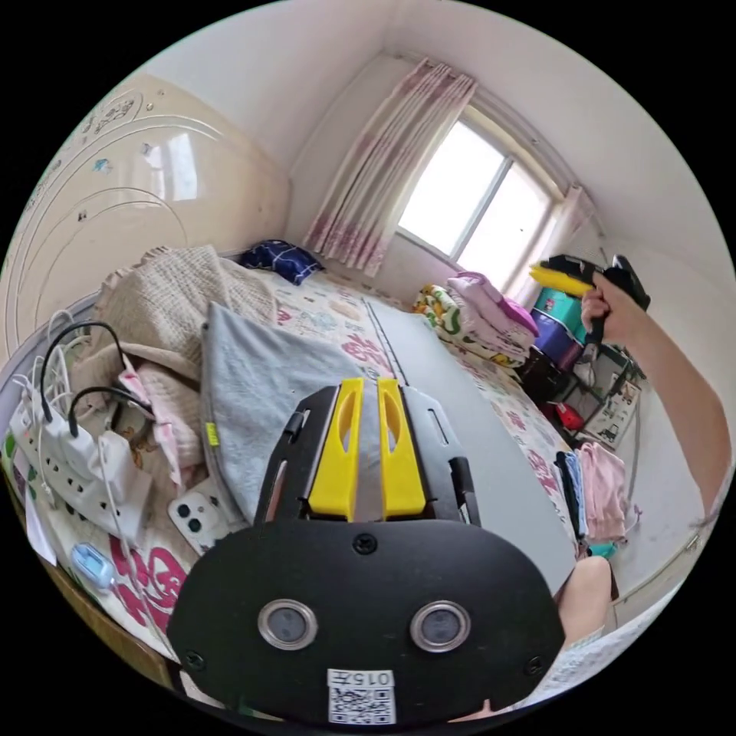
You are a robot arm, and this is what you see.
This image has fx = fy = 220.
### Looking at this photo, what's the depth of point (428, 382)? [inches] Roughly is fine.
33

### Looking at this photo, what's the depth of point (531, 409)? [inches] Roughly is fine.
54

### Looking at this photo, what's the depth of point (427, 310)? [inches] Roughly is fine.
71

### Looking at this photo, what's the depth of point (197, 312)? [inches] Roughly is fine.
14

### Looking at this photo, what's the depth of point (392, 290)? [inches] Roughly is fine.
82

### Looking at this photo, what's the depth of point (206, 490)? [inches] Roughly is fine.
9

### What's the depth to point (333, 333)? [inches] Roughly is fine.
33

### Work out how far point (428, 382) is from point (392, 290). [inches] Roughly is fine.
61

